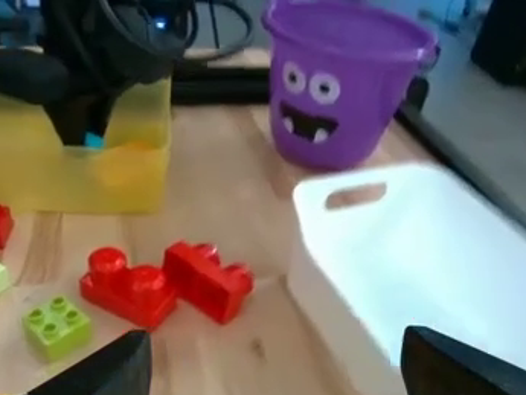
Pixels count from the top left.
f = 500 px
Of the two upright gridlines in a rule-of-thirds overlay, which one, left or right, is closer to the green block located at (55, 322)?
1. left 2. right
1
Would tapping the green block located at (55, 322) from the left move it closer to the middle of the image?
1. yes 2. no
1
